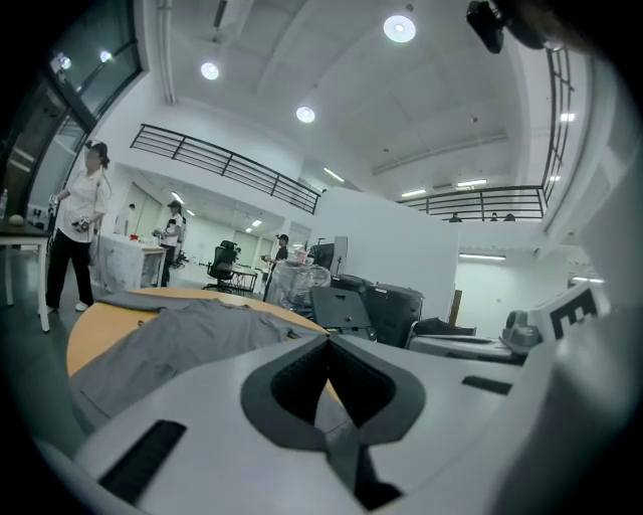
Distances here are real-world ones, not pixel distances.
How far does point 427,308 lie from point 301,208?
4301mm

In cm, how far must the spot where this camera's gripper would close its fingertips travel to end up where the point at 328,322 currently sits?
90.7

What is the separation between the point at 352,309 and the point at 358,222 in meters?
2.446

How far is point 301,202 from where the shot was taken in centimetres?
458.0

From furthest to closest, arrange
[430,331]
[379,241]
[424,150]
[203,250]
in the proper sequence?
[203,250]
[424,150]
[379,241]
[430,331]

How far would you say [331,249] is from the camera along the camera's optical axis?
126.95 inches

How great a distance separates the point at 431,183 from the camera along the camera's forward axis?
5.528 m

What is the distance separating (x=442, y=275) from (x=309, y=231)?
4167 mm

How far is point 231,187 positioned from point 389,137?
5.336 metres

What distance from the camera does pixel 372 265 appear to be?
2.693 m

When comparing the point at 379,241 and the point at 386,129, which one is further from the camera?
the point at 386,129

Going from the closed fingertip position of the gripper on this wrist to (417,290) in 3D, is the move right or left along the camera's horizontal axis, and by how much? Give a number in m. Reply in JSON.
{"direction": "right", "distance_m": 1.328}

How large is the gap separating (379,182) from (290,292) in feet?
23.719

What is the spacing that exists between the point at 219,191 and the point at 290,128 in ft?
10.427

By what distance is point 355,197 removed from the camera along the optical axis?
138.42 inches

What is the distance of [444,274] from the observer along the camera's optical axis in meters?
1.737

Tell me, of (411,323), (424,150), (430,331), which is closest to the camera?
(430,331)

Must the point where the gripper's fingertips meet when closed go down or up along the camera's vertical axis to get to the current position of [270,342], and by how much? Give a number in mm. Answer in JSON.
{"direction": "down", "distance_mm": 239}

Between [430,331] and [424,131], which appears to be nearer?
[430,331]

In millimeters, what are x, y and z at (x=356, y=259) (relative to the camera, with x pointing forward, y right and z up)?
(3024, 633, 10)

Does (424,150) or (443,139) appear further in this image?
(424,150)

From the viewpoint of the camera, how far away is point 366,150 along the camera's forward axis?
5097mm

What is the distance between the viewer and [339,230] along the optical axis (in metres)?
3.684

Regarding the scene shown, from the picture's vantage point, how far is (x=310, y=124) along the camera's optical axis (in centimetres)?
424.5

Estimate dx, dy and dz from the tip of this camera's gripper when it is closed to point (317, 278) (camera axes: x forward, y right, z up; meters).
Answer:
(1.484, -0.079, -0.144)

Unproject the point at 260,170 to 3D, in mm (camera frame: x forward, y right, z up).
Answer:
(3983, -1918, 2672)

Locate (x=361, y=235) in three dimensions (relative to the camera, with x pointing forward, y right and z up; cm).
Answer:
(307.6, 75.3, 49.0)
